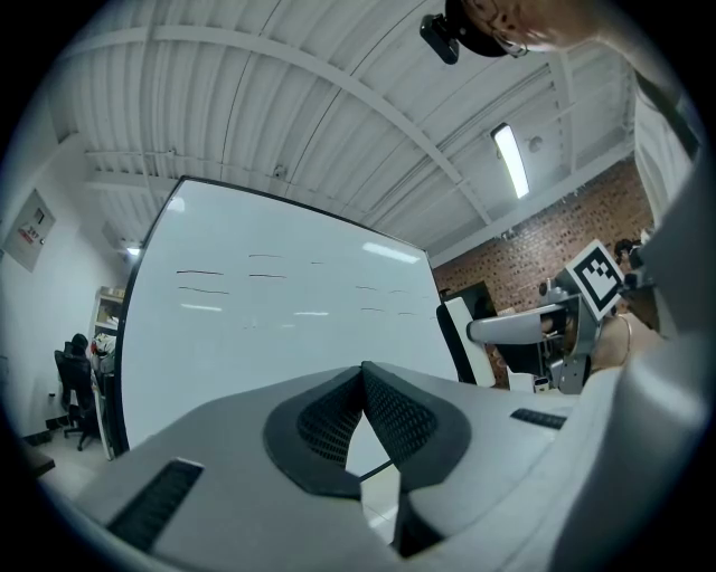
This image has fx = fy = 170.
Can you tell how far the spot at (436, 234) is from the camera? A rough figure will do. approximately 264 centimeters
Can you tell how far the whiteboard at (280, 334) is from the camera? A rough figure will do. approximately 37 centimeters
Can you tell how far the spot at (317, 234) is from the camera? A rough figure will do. approximately 56 centimeters
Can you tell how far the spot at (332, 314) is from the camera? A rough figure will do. approximately 48 centimeters
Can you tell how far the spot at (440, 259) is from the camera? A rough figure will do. approximately 301 centimeters
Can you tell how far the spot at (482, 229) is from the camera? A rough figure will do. approximately 240 centimeters
